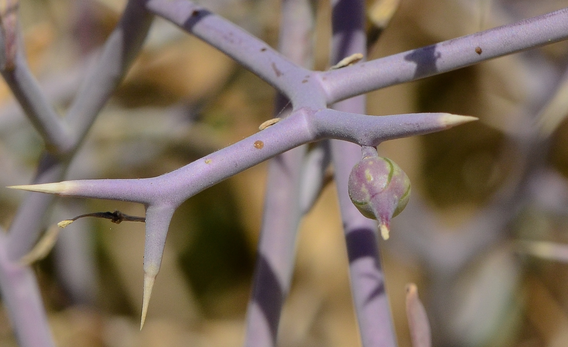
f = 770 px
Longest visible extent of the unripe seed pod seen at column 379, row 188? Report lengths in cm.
1 centimetre
